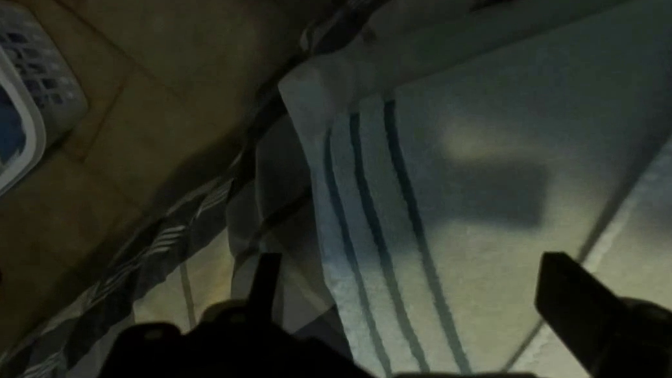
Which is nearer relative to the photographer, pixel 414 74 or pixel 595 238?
pixel 595 238

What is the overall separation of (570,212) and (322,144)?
145 mm

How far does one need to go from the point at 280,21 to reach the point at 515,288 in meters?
0.857

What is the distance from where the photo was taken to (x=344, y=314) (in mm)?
316

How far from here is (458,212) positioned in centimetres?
25.6

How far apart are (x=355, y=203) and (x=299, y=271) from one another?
0.099 meters

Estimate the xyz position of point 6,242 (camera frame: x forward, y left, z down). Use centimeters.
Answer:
(134.7, 95.4, 15.4)

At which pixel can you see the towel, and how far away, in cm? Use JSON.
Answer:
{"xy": [475, 264], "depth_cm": 25.7}

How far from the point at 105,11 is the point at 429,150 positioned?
3.391ft

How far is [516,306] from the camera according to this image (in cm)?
25.3

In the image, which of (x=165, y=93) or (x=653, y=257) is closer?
(x=653, y=257)

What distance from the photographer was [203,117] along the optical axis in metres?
1.086

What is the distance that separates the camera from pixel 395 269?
11.01 inches

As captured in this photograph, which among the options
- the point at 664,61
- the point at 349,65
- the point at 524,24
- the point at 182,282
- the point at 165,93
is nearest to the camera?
the point at 664,61

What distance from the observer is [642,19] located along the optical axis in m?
0.215

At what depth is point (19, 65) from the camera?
1.014 metres

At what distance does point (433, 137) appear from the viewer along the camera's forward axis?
25.7cm

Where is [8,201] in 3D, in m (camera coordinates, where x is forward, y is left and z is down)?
(1.293, 0.907, 0.034)
